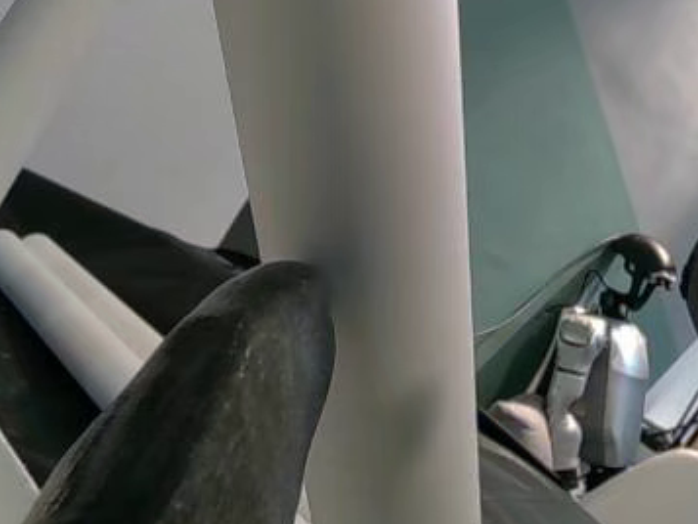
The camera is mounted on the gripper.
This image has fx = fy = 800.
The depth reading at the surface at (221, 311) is three inches.
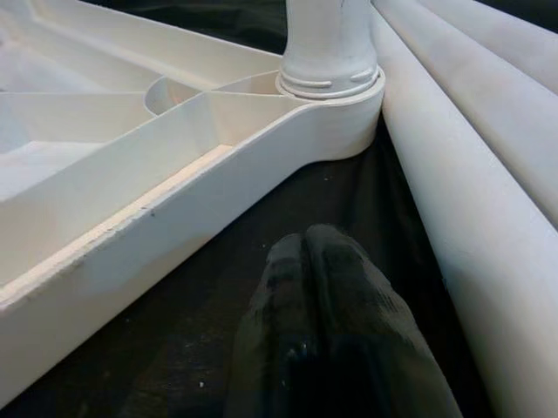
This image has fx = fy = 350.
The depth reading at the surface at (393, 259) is five inches.
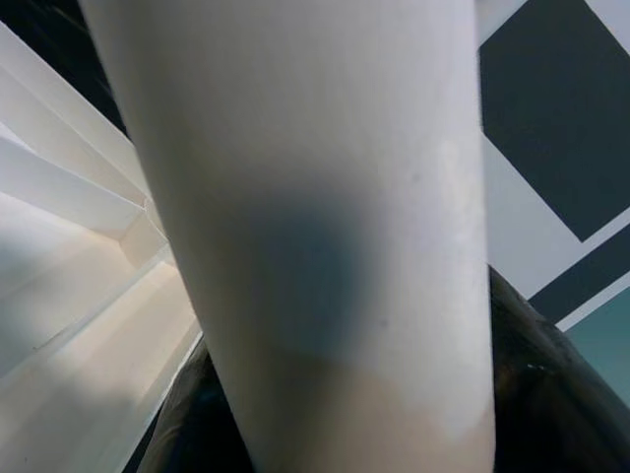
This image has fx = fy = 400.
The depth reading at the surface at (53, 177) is eight inches.
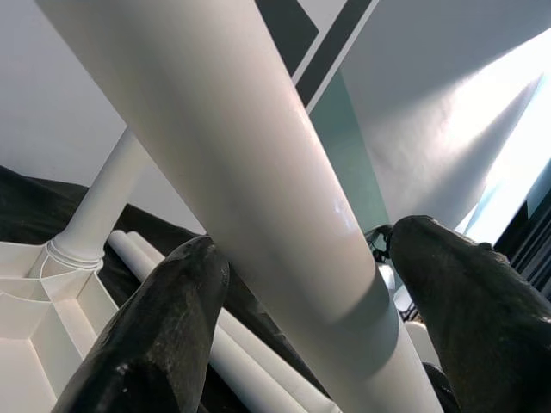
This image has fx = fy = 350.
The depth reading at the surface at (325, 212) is three inches.
